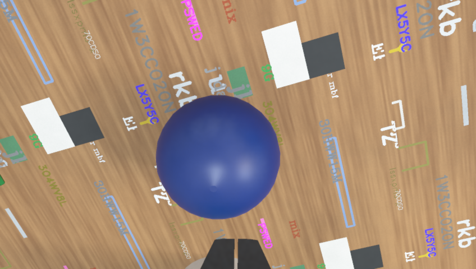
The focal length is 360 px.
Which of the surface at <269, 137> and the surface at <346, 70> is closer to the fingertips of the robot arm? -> the surface at <269, 137>
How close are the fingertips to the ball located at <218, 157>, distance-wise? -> roughly 7.0 cm
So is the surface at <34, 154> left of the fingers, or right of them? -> left
